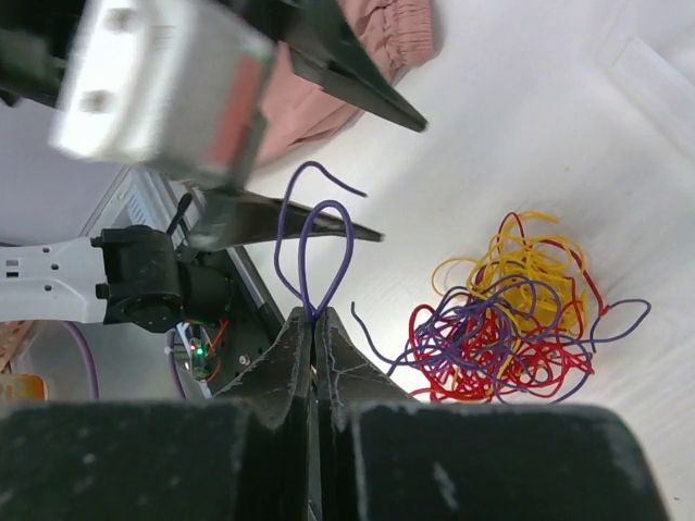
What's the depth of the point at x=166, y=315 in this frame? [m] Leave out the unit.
0.420
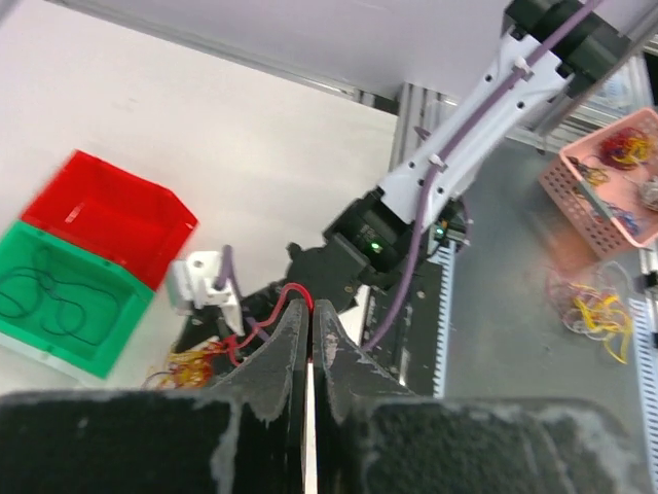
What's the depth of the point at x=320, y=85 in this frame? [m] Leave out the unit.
0.878
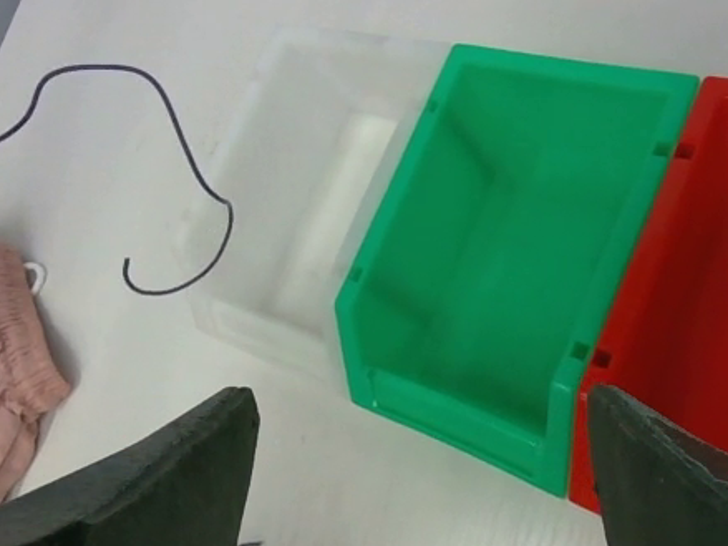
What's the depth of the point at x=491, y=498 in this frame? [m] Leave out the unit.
0.345
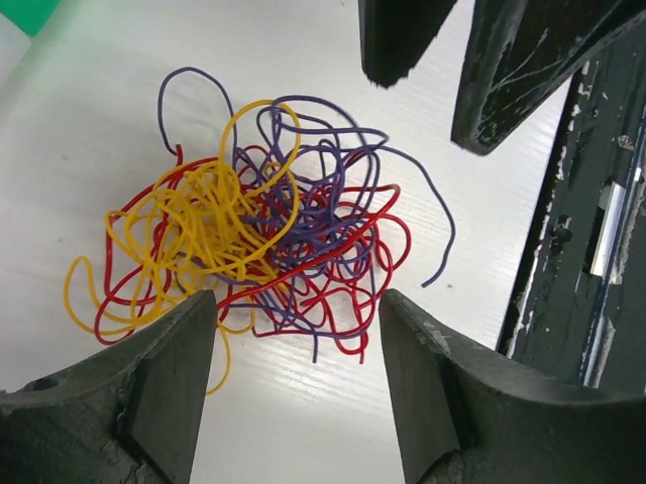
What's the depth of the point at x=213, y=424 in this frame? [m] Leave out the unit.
0.238
